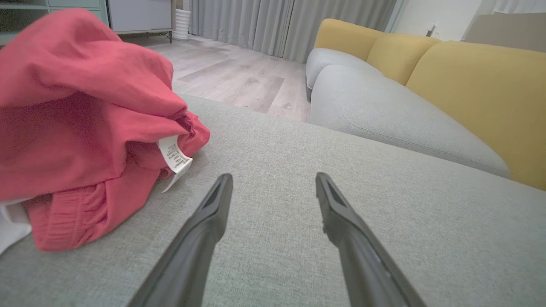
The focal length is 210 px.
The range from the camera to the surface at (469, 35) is 135.3 centimetres.
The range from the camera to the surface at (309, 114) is 150.7 centimetres.
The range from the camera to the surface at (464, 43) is 106.5 centimetres.
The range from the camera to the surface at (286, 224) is 18.6 centimetres.
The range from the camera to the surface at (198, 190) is 19.8 centimetres.
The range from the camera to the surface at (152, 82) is 18.1 centimetres.
